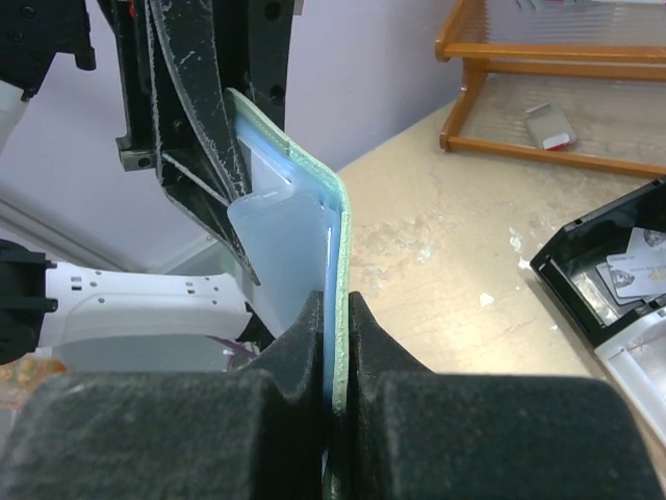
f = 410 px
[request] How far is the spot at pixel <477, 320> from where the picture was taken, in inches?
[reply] roughly 20.4 in
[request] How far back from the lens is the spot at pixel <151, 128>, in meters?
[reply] roughly 0.204 m
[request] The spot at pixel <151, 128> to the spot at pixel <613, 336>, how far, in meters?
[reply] roughly 0.450 m
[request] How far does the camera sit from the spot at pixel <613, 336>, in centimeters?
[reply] roughly 41.0 cm
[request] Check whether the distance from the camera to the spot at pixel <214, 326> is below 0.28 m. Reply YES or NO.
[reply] NO
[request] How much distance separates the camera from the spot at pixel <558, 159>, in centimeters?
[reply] roughly 55.8 cm
